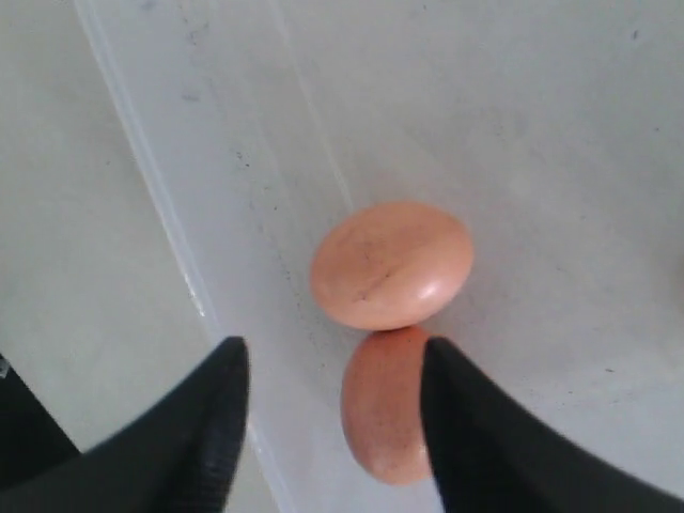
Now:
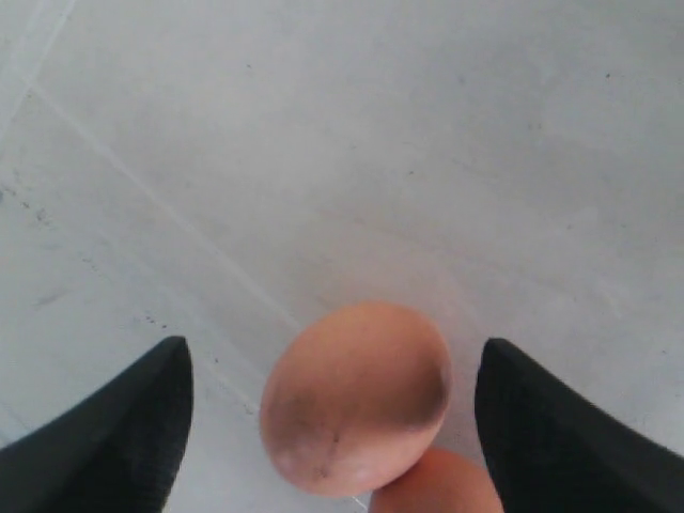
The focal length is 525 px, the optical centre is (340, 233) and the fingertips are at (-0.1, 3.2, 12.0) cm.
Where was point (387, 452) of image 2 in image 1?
[417, 299]
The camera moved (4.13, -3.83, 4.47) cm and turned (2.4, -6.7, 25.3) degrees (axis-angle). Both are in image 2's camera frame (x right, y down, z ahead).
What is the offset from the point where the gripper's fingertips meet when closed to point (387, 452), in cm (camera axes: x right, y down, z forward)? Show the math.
Same point in image 1: (417, 299)
Lens distortion: small
With the camera's turn undone = (417, 299) rotated by (-2.4, 6.7, -25.3) degrees = (506, 269)
Shift in y = 269 - 452 = -183 px
Pixels from centre = 269 - 233 = 36 px
Depth = (focal length * move down - pixels from centre * move ahead) / shift = (525 * (-3.83) - 36 * 4.47) / (-183) = (-2010.75 - 160.92) / (-183) = -2171.67 / (-183) = 11.9 cm
Right of the camera = (x - centre x) * depth / focal length = (387 - 340) * 11.9 / 525 = 1.1 cm
Down from the camera = (y - centre y) * depth / focal length = (452 - 233) * 11.9 / 525 = 5.0 cm
From the fingertips = (right, down, depth) - fingertips = (1.1, 5.0, 11.9) - (-0.1, 3.2, 12.0) = (1.2, 1.8, -0.1) cm
If I closed now, would that point be between the fingertips? maybe
